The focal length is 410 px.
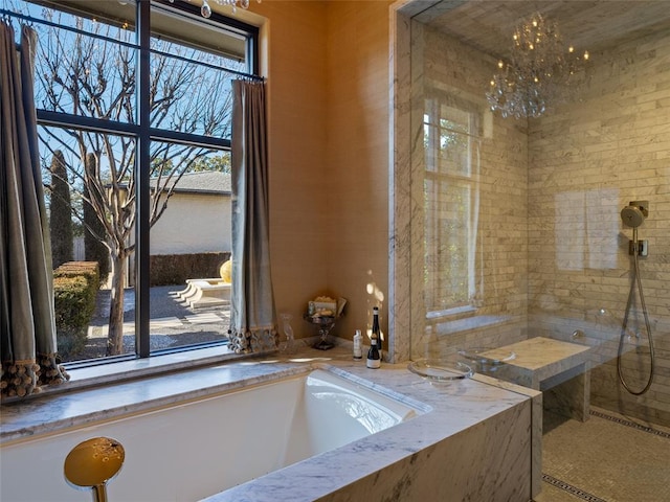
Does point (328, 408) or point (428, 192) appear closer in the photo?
point (328, 408)

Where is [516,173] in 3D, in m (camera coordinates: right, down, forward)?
(1.21, -0.52, 2.73)

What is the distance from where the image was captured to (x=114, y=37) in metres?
2.34

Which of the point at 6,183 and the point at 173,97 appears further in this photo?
the point at 173,97

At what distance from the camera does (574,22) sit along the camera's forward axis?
234 centimetres

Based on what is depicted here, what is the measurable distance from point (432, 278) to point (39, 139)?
2.33 meters

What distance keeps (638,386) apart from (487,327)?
0.83 metres

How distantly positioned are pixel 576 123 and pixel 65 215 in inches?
120

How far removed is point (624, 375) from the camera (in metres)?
2.32

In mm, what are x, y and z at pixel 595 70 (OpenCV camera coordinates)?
(1549, -1075, 2443)

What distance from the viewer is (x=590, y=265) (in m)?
2.55

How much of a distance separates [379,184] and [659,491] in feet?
6.71

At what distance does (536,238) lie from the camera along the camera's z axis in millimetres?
2725

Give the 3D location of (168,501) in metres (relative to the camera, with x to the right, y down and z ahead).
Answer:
(-0.76, 1.14, 1.87)

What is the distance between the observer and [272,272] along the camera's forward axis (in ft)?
9.02

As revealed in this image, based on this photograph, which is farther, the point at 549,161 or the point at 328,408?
the point at 549,161

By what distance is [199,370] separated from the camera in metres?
2.39

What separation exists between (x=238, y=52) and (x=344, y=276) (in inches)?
66.1

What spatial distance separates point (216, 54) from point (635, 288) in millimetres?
2941

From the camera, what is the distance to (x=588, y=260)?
2566mm

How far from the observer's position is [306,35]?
286 cm
